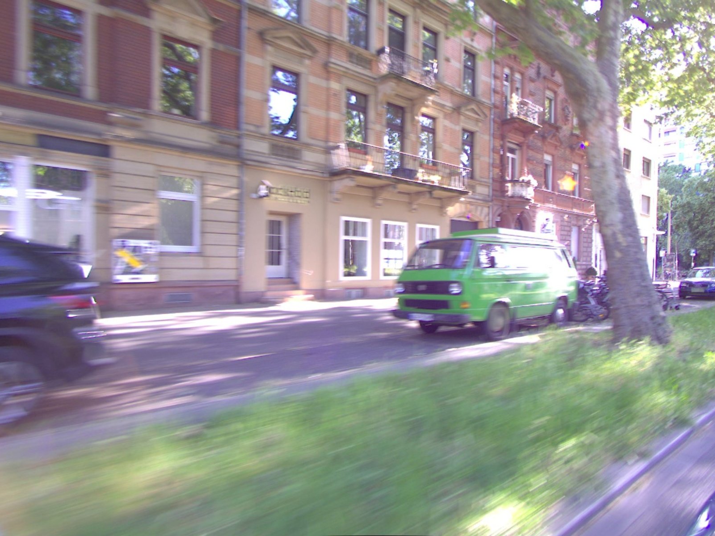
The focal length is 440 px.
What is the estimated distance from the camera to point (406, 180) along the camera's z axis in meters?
15.9

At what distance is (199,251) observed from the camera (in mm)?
12634

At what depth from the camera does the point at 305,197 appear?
14.8 metres

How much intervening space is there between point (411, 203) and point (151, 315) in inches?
412

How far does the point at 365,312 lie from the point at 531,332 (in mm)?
4822

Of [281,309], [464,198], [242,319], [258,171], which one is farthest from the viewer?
[464,198]

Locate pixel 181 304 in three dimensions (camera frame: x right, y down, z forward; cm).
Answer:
(-474, 95, 1226)

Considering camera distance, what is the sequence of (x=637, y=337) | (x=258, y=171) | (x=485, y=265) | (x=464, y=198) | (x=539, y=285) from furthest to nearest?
(x=464, y=198), (x=258, y=171), (x=539, y=285), (x=485, y=265), (x=637, y=337)

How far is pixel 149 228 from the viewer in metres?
11.8

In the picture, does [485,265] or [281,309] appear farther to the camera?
[281,309]

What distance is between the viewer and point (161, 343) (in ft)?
24.7

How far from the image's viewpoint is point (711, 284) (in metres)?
18.1

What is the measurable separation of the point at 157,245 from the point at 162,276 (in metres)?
0.84

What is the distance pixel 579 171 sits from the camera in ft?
89.3

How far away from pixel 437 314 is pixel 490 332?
1069 mm

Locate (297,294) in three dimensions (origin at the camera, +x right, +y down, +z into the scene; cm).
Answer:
(-190, 81, 1426)

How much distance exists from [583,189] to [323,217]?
19.6 meters

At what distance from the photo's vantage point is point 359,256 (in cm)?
1692

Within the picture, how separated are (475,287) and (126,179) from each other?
9077mm

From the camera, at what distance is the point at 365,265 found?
16.6m

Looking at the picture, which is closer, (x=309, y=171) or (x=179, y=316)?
(x=179, y=316)

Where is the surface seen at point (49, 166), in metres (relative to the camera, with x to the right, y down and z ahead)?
(-7.45, -2.37, 11.14)

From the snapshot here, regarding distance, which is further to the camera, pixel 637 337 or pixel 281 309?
pixel 281 309
